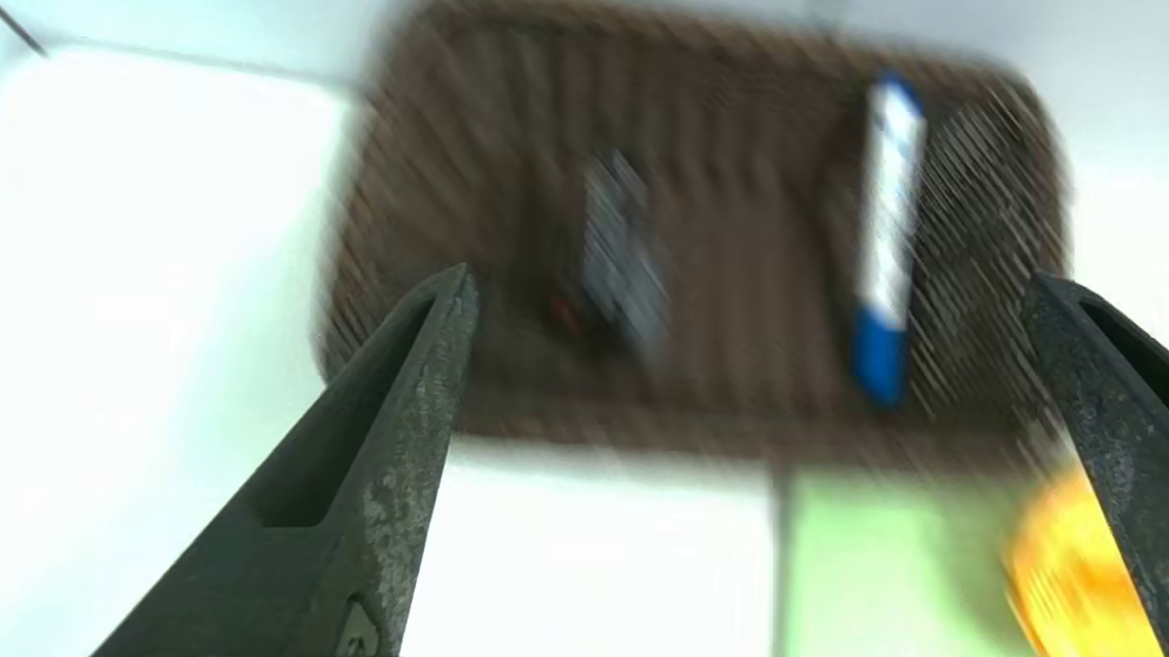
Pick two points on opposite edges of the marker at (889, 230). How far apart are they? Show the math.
Actual size ≈ 16.0 cm
Edge pixels: (878, 403), (900, 77)
Size in pixels = √((900 − 878)² + (403 − 77)²) = 327 px
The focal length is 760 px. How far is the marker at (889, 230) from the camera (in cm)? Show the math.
Distance from the camera = focal length × actual size ÷ size in pixels = 760 × 16.0 ÷ 327 = 37.2 cm
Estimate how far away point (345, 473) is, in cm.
8.3
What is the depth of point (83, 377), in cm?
35.3
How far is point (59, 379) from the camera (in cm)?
35.2
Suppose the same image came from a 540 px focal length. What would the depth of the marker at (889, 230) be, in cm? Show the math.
Distance from the camera = focal length × actual size ÷ size in pixels = 540 × 16.0 ÷ 327 = 26.4 cm
